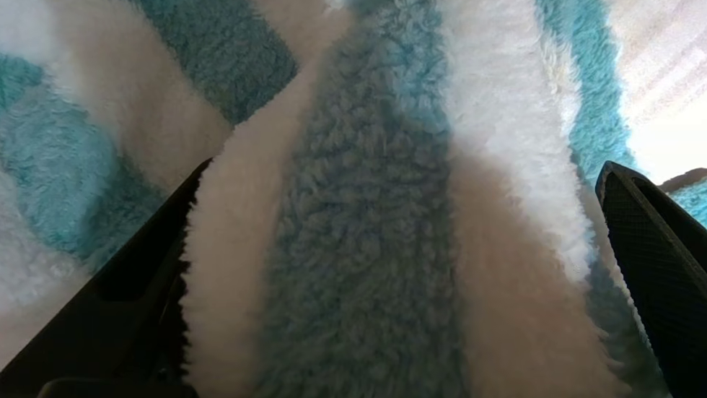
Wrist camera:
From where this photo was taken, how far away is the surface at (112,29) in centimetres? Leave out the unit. 12.7
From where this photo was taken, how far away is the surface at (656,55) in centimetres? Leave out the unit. 14.5
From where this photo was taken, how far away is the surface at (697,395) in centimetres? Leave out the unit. 7.4
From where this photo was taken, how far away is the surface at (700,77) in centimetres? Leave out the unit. 14.6
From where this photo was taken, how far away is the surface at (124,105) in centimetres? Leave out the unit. 12.9
